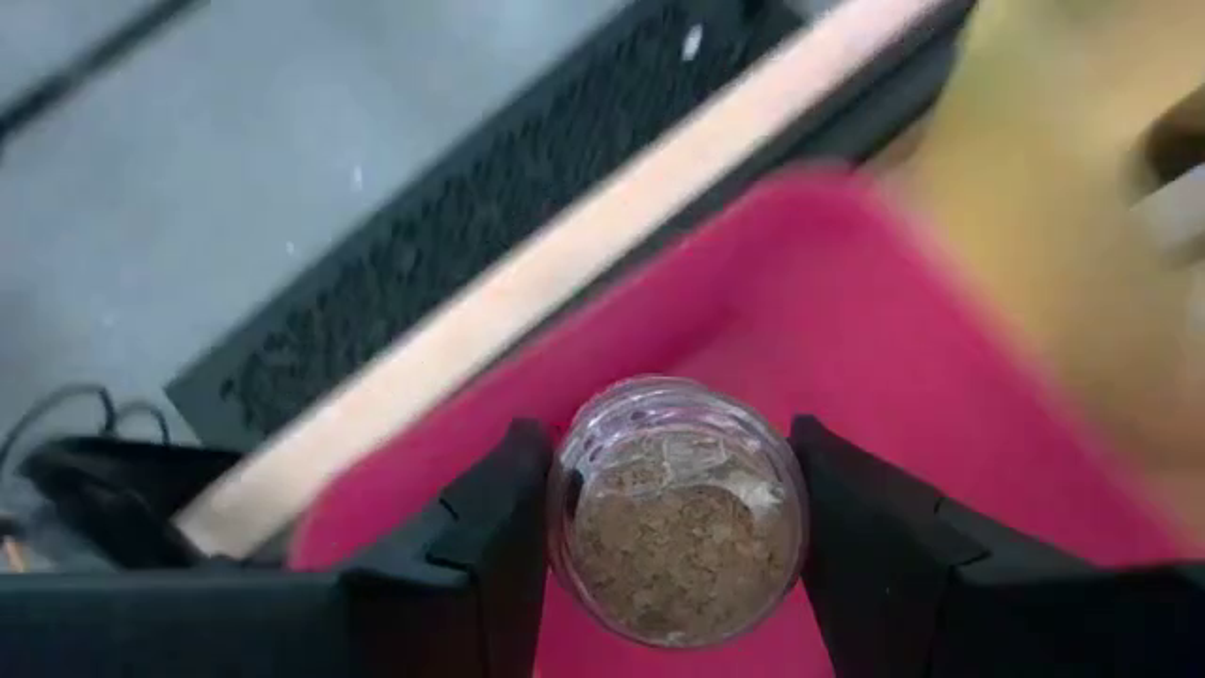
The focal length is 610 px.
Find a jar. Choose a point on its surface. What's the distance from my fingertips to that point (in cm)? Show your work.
Where the fingertips would meet: at (664, 452), depth ≈ 11.0 cm
Jar: at (674, 481), depth ≈ 8.2 cm
Forward = object depth - fingertip depth = 8.2 - 11.0 = -2.8 cm
Right of the fingertips ≈ -0.1 cm
Down from the fingertips ≈ -0.1 cm
Straight-line distance = √(forward² + right² + down²) = √((-2.8)² + (-0.1)² + (-0.1)²) = 2.8 cm
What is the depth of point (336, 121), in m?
1.216
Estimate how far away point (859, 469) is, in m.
0.082
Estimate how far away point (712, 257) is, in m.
0.127
